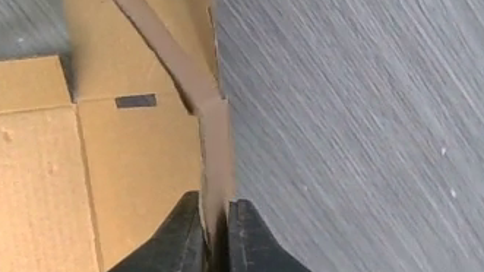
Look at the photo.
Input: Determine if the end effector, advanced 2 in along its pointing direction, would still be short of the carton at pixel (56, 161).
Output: yep
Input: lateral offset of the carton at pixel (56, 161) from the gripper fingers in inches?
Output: left by 3 in
